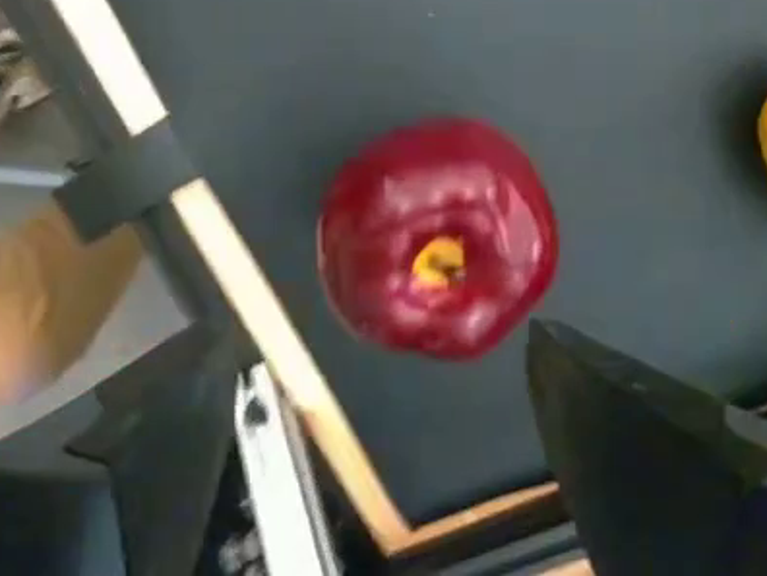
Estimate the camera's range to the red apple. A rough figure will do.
16 centimetres.
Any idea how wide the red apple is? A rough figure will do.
6 centimetres.
